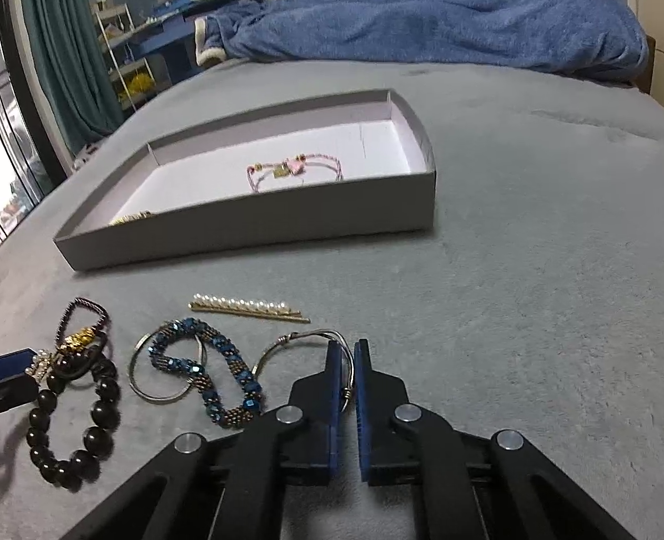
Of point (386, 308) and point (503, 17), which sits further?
point (503, 17)

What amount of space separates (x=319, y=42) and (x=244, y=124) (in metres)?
0.69

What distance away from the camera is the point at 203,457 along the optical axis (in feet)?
0.20

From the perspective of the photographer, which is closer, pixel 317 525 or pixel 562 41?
pixel 317 525

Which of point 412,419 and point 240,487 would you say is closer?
point 240,487

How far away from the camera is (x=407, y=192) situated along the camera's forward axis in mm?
163

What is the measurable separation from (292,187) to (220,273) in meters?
0.07

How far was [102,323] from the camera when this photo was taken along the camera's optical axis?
0.547 ft

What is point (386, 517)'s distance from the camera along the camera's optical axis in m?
0.08

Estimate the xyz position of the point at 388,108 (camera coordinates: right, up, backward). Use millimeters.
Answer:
(57, 166, -300)

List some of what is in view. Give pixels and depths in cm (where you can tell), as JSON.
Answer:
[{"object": "blue beaded bracelet", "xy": [207, 365]}, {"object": "pearl bar clip", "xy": [249, 308], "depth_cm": 16.0}, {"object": "thin silver hoop", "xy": [307, 341]}, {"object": "black bead bracelet", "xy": [70, 428]}, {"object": "pink bracelet", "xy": [291, 171]}, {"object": "grey tray", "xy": [296, 234], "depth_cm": 18.6}]

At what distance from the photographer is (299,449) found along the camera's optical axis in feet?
0.23

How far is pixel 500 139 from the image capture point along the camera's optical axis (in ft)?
0.88

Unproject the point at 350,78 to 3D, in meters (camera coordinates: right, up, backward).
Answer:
(0.033, 0.367, -0.542)

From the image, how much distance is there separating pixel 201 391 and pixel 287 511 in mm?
64

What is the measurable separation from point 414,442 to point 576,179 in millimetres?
255

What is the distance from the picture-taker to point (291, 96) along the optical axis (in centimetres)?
48.7

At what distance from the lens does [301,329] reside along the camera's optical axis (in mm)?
148
